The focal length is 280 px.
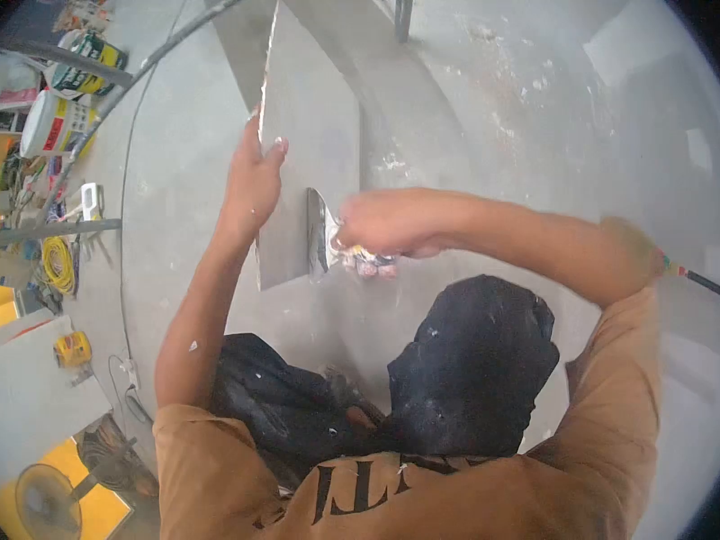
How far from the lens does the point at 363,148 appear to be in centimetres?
66.2

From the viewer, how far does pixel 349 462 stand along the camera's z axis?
0.282 metres

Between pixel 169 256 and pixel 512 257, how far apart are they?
2.993ft

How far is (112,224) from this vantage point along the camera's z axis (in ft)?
2.368

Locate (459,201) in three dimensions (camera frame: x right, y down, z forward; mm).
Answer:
(75, -52, 195)

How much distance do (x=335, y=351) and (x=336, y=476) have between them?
0.487m

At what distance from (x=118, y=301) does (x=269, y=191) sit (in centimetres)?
100.9

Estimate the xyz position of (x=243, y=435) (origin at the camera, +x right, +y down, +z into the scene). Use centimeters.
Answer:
(-16.1, 23.2, 31.3)

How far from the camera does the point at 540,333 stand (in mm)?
240

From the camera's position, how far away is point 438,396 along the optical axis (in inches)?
9.25

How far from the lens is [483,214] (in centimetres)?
19.5

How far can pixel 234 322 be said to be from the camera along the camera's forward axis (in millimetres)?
785

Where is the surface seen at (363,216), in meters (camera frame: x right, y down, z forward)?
(0.003, -0.045, 0.228)

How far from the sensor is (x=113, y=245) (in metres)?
0.736

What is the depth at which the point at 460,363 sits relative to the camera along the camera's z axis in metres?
0.229
